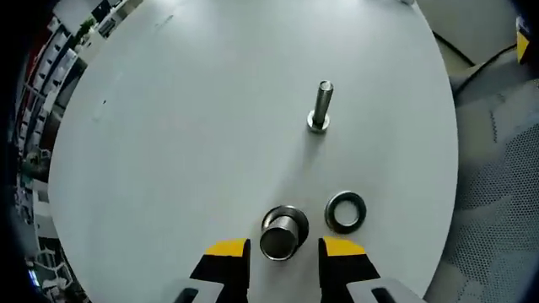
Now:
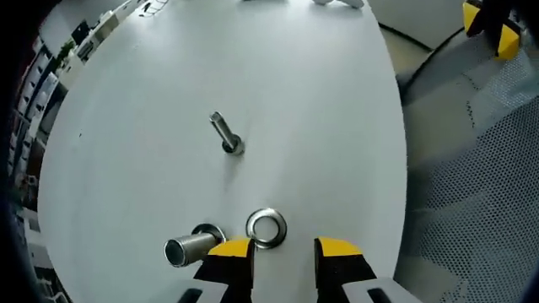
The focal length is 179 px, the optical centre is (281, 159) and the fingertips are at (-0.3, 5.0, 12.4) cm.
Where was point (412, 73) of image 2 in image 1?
[463, 78]
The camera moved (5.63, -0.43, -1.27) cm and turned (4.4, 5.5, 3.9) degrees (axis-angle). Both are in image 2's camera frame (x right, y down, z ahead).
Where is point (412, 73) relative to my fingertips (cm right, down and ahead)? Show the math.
Same point in image 1: (463, 78)
Lens distortion: too large to triangulate
Depth by eye ≈ 18.7 cm
Right of the camera ≈ 19.2 cm
Down from the camera ≈ -12.6 cm
Offset = (right, down, depth) − fingertips = (19.2, -12.6, 18.7) − (-0.3, 5.0, 12.4) = (19.5, -17.6, 6.3) cm
If I closed now, would that point be between the fingertips? no
